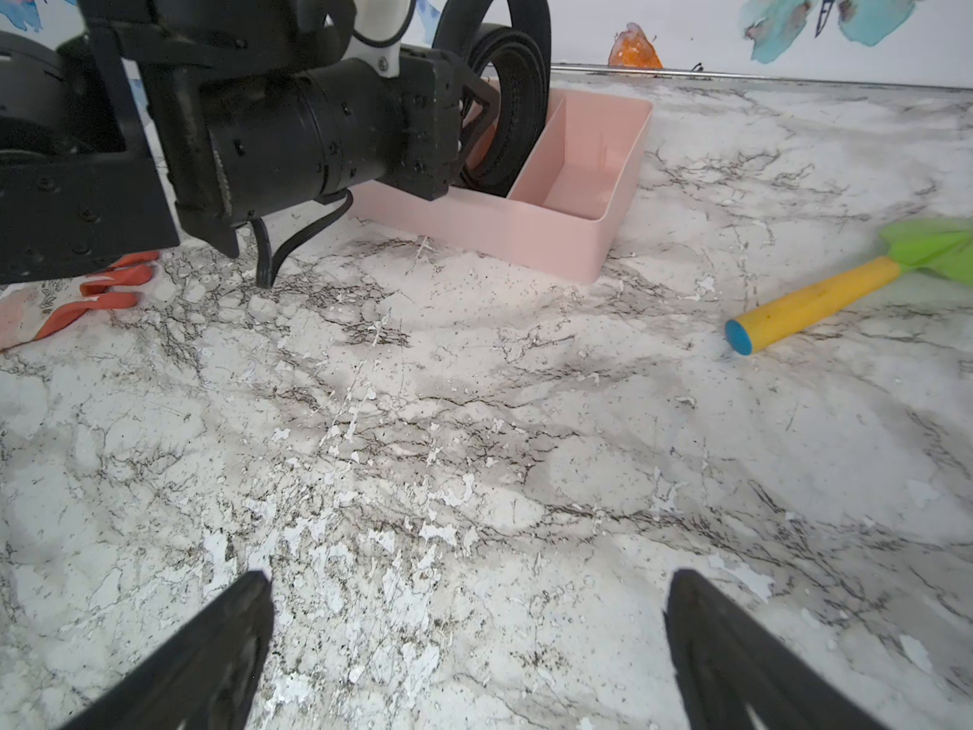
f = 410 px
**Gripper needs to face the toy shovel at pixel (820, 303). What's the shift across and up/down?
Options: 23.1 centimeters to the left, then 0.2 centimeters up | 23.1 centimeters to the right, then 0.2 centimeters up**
23.1 centimeters to the right, then 0.2 centimeters up

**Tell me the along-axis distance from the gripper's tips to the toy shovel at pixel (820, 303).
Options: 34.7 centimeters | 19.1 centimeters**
19.1 centimeters

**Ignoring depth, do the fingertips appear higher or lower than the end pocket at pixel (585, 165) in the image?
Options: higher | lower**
lower

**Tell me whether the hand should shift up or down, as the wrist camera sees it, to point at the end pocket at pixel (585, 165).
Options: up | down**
up

